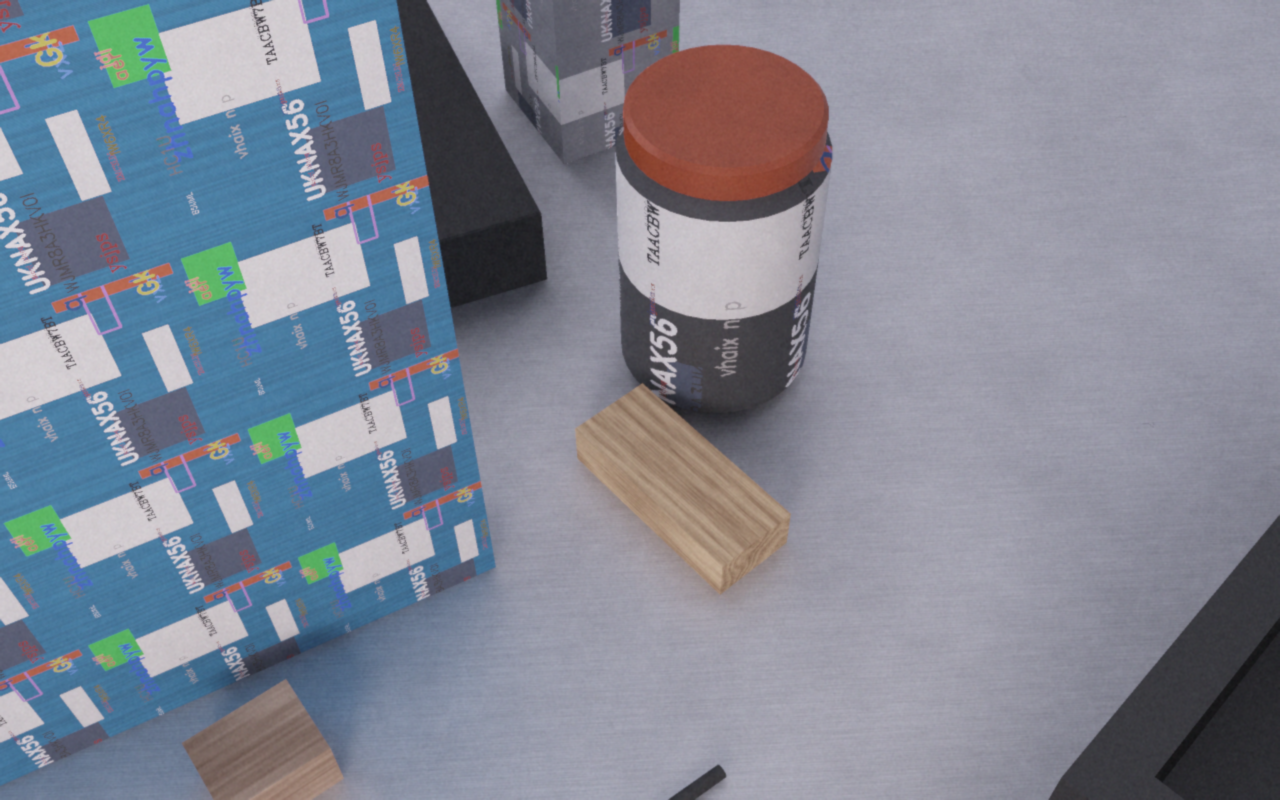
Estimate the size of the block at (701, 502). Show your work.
True size: about 8.7 cm
Opposite edges: (603, 409), (762, 561)
Size in pixels = sqrt((762 - 603)^2 + (561 - 409)^2) = 220 px
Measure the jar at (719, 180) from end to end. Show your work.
True size: about 14.4 cm
Opposite edges: (689, 409), (738, 45)
Size in pixels = sqrt((738 - 689)^2 + (409 - 45)^2) = 367 px
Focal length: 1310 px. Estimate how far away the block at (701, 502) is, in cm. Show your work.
Depth = focal length * true size / size in pixels = 1310 * 8.7 / 220 = 51.8 cm
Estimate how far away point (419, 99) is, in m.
0.606
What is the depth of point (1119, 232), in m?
0.606
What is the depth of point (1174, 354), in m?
0.558
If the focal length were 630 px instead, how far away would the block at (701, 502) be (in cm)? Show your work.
Depth = focal length * true size / size in pixels = 630 * 8.7 / 220 = 24.9 cm
